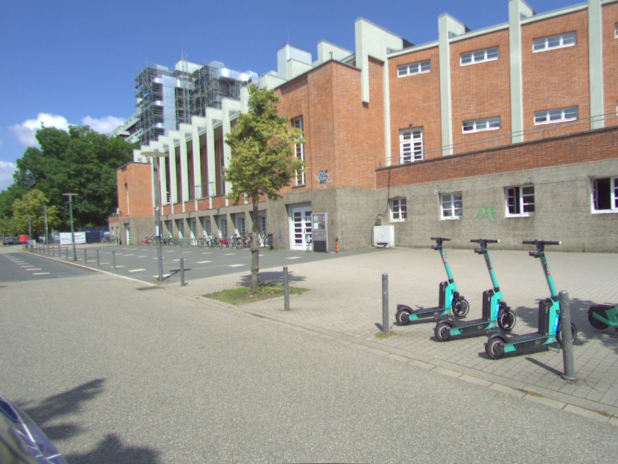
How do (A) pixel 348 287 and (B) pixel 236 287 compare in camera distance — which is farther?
(B) pixel 236 287

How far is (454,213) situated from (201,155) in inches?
1178

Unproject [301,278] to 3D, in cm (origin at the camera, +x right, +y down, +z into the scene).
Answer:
(-18, 123, 1047)

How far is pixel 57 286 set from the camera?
11.5m

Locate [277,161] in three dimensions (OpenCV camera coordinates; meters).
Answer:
(-0.69, -1.55, 8.72)

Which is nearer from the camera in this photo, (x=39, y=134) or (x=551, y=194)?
(x=551, y=194)

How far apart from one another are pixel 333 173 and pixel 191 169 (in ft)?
91.0

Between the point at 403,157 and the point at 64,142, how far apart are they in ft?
223

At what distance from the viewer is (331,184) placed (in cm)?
1852

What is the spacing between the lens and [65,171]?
6520 centimetres

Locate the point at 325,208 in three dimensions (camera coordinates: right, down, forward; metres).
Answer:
(0.81, -1.10, 18.89)

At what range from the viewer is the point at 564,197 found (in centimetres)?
1337

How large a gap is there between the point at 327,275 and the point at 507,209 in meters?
8.91

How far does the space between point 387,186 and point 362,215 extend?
1.97 metres

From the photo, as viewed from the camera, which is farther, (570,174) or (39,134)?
(39,134)

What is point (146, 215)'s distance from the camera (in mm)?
44333

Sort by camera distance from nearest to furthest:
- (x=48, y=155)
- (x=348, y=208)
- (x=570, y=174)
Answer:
1. (x=570, y=174)
2. (x=348, y=208)
3. (x=48, y=155)

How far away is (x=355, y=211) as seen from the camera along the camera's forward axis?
1917 cm

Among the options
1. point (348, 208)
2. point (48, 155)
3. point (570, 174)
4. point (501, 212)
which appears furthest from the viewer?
point (48, 155)

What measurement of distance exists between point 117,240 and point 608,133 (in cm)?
5279

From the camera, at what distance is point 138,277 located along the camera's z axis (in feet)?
42.8

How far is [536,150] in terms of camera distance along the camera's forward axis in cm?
1406

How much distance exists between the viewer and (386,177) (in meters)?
19.6
